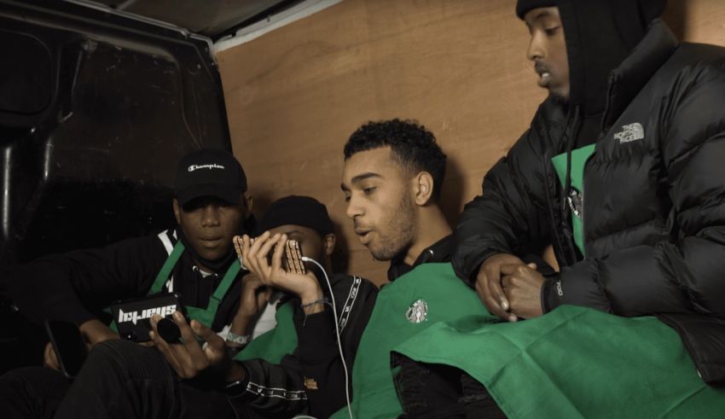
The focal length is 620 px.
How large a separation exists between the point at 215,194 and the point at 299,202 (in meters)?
0.21

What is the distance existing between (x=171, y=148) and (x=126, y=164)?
152 millimetres

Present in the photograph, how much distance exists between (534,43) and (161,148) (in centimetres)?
118

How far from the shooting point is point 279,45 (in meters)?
1.91

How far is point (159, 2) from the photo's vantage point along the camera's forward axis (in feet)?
5.97

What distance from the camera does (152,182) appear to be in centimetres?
182

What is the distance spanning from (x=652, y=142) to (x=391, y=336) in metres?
0.52

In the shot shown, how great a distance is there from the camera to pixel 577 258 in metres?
1.09

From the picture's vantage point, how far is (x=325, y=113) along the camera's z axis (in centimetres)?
179

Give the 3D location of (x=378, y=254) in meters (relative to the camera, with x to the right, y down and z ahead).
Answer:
(0.03, 0.09, 1.26)

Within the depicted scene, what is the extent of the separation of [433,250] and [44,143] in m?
1.09

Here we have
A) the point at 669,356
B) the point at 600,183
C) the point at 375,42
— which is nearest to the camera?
the point at 669,356

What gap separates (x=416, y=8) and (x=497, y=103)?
0.35 m

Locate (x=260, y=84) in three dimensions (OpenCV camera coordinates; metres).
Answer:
(-0.32, -0.40, 1.97)

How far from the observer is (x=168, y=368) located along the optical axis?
1057 mm

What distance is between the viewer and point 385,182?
4.22 feet

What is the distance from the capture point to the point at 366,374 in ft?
3.54

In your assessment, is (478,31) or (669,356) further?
(478,31)

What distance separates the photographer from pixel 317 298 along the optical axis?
1211 millimetres

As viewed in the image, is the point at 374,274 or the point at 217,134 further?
the point at 217,134

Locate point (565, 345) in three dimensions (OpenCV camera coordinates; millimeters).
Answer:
(214, 143, 654)

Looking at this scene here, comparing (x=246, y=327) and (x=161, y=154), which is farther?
(x=161, y=154)

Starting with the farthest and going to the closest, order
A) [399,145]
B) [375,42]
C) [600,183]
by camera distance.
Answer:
1. [375,42]
2. [399,145]
3. [600,183]
